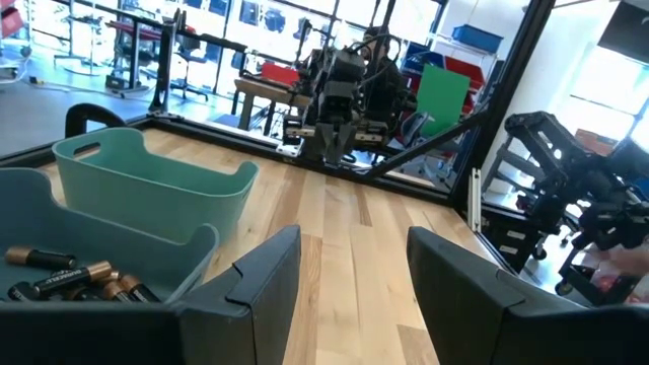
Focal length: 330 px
Q: Say the move that gets the fingers lined up with the dark copper-ended battery at pixel (25,257). Answer in cm.
A: That's 25.9 centimeters to the left and 9.1 centimeters down.
Q: How far from the tips of my gripper is the teal plastic bin at pixel (132,187) (cm)?
A: 29.6 centimeters from the fingertips.
Q: Along the gripper's pointing direction, how far is the fingertip plane from the dark copper-ended battery at pixel (25,257) (cm)?
A: 13.4 centimeters from the fingertips.
